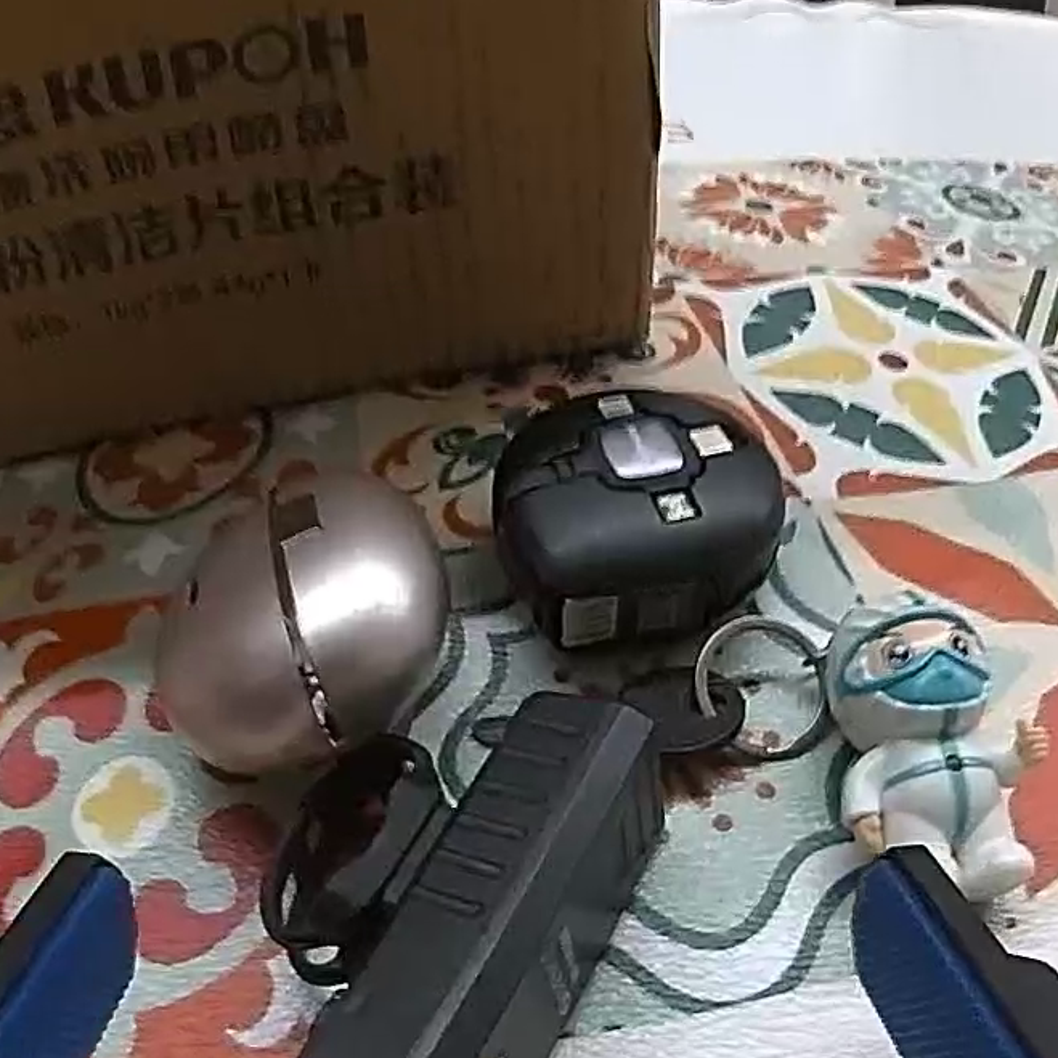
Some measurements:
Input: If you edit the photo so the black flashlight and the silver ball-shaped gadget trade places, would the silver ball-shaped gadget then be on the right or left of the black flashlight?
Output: Right.
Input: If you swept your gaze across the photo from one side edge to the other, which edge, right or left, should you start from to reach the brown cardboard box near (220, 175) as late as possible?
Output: Right.
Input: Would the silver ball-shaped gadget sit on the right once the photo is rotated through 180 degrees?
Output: Yes.
